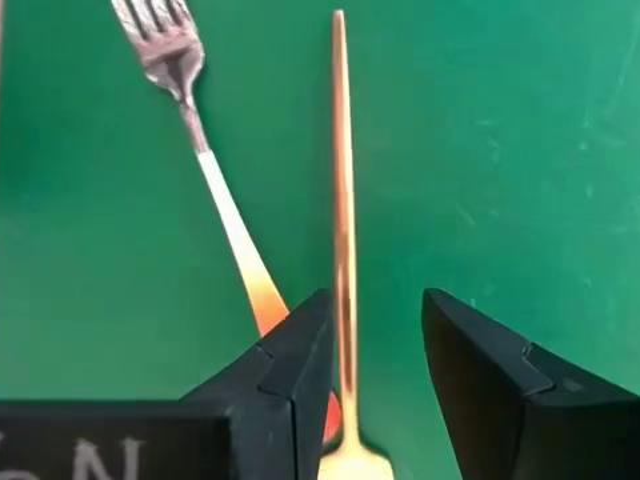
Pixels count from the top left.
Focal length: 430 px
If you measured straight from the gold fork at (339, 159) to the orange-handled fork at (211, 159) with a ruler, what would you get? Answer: Around 0.040 meters, point to point.
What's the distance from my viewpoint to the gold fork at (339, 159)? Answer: I'd say 0.135 meters.
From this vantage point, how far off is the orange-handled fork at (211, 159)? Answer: It's 0.139 meters away.
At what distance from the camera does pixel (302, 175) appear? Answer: Maybe 0.136 meters.
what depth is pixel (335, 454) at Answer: 0.128 meters, roughly.
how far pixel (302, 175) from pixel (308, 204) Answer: It's about 0.009 meters.
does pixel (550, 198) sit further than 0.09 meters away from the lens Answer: yes
